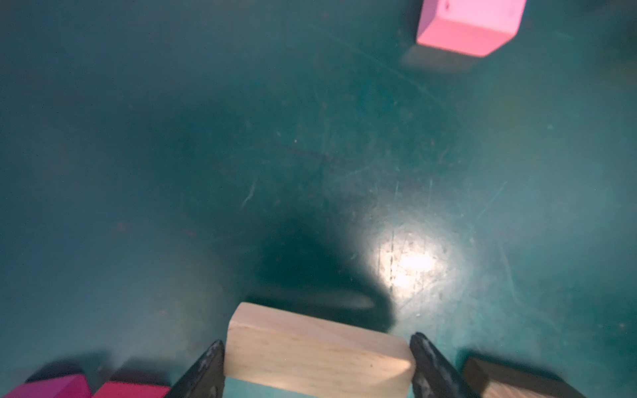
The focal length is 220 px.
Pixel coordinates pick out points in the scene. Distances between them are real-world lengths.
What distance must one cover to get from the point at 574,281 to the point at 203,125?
0.180m

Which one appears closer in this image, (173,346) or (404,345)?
(404,345)

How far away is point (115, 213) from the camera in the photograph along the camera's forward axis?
0.309 feet

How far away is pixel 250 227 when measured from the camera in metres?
0.097

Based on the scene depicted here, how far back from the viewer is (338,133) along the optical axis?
3.60 inches

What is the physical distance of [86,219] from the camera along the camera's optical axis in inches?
3.71

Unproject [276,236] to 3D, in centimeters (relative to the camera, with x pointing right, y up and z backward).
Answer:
(-1.7, -0.9, -9.8)

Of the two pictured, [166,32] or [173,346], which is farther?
[173,346]

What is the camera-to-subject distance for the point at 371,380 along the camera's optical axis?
0.082 metres

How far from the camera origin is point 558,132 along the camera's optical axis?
0.094 metres

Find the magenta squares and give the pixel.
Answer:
(52,387)

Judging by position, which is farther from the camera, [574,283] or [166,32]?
[574,283]

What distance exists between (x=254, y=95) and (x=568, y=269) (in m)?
0.159

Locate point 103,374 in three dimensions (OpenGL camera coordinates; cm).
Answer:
(-10.2, -7.2, -10.7)

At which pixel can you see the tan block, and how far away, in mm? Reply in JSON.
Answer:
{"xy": [311, 359], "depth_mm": 82}

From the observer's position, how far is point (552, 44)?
8.8 centimetres

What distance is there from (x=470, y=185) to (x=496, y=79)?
0.040 meters

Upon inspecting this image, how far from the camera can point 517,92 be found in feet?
0.298

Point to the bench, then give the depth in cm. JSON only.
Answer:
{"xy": [206, 155], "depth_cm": 9.1}
